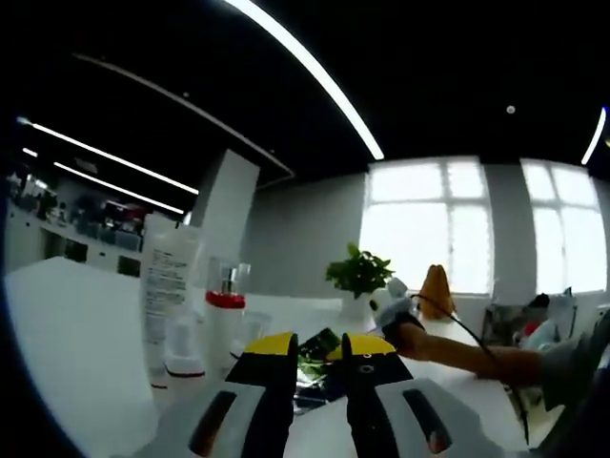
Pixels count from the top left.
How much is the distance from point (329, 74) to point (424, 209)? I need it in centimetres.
190.3 centimetres

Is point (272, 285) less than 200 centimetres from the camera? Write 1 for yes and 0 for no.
0

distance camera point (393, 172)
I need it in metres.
2.652 metres

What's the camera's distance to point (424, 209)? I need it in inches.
89.8 inches

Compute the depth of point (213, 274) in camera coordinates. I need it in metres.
0.187 metres

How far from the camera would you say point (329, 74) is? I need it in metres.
1.321 metres

